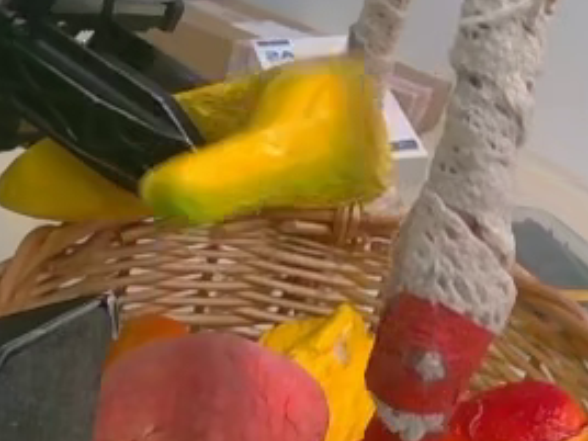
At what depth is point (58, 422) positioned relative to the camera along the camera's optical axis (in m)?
0.08

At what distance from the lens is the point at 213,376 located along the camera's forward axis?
0.22m

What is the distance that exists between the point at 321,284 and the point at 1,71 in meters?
0.15

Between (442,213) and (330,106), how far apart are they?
0.06m

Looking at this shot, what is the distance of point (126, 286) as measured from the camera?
0.30 m

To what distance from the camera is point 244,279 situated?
0.33 m

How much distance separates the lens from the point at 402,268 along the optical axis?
136mm

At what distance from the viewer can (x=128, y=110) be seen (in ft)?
0.69

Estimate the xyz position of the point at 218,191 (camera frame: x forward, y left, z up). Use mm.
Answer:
(171, 14, 5)

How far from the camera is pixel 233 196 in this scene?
0.570 feet

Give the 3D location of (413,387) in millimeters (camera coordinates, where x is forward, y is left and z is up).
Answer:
(131, -18, -26)

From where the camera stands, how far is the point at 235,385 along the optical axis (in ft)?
0.72

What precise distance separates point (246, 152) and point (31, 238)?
0.10 meters

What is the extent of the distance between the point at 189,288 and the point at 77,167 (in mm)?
88

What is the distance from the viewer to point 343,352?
300mm

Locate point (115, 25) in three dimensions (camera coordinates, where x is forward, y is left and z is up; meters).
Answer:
(0.258, 0.051, 0.056)
